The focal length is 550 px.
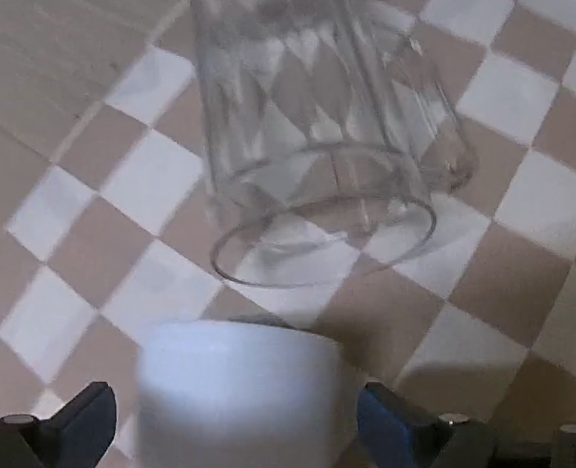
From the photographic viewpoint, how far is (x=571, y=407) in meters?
0.19

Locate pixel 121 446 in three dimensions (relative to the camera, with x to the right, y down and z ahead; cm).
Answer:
(-6.6, 8.6, 20.5)

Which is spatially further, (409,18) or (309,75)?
(409,18)

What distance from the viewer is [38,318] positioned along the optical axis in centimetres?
23.0

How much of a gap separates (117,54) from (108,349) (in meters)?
0.25

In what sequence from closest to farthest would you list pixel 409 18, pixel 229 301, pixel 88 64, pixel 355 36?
pixel 355 36 → pixel 229 301 → pixel 409 18 → pixel 88 64

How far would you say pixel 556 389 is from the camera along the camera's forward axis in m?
0.19

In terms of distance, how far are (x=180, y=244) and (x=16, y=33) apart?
319mm

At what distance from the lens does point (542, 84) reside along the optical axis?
0.790 ft

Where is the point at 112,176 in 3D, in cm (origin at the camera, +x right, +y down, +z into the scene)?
(-8.2, -2.8, 25.2)

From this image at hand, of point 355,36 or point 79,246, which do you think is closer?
point 355,36

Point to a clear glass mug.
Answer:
(312, 109)

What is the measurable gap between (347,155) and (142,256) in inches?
4.21

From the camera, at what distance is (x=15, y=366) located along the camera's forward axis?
0.22 m

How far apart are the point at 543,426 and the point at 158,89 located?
23.2 cm

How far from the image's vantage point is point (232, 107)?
0.606 ft

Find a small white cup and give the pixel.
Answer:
(235, 420)

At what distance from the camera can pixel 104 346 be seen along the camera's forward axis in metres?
0.22

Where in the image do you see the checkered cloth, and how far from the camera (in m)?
[519,95], 0.240 m

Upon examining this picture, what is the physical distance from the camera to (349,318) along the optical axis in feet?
0.70
